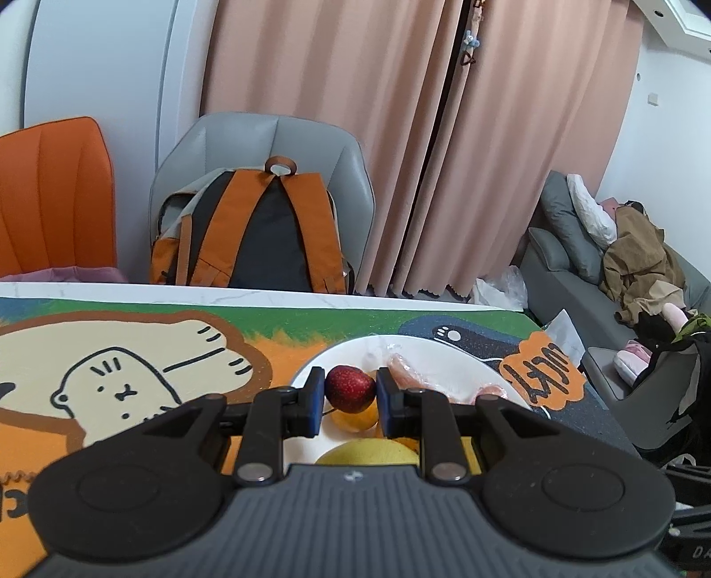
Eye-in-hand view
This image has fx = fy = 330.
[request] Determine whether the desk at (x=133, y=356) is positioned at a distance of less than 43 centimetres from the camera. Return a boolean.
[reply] True
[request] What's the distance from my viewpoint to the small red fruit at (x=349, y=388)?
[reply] Maybe 13.5 centimetres.
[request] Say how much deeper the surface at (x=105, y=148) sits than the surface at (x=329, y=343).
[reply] The surface at (x=105, y=148) is farther by 26.5 centimetres.
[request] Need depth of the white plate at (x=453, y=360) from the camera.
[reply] Roughly 28.2 centimetres from the viewpoint.
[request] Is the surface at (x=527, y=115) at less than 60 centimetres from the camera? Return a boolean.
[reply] False
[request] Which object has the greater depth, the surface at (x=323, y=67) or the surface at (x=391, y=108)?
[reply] the surface at (x=391, y=108)
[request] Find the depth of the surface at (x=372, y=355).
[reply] 26.7 centimetres from the camera.
